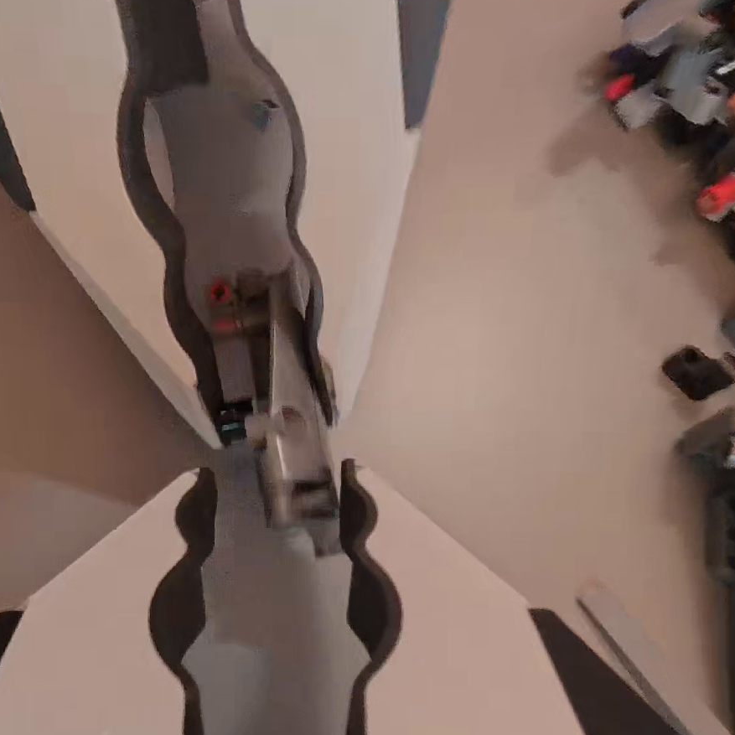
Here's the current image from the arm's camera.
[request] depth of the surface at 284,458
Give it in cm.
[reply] Somewhere near 13.8 centimeters.
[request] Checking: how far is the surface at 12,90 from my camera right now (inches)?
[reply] Roughly 4.9 inches from the viewpoint.
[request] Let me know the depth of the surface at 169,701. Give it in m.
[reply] About 0.069 meters from the camera.
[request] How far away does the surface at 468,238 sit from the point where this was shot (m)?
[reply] The surface at 468,238 sits about 0.223 meters away.
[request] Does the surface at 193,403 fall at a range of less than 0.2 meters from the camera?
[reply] Yes.
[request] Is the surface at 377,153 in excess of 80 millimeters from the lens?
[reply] Yes.
